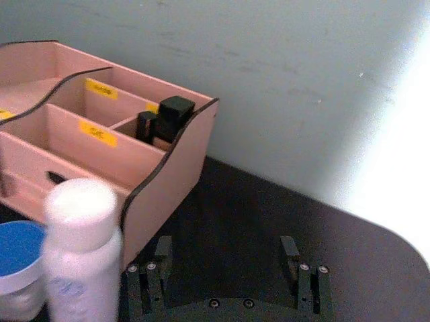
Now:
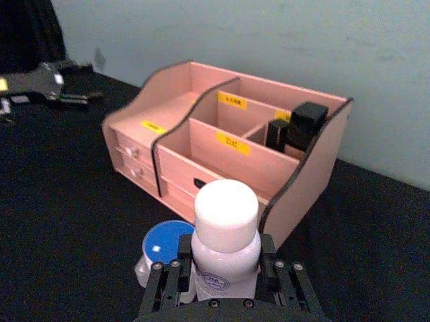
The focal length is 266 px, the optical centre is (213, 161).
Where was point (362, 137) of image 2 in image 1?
[230, 137]
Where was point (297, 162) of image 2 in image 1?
[164, 153]
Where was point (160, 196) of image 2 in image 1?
[5, 195]
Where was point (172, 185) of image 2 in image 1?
[20, 181]
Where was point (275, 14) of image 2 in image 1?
[153, 10]
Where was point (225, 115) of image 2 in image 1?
[94, 105]
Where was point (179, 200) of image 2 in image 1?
[31, 199]
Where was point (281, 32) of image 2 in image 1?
[159, 29]
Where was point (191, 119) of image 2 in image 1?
[49, 105]
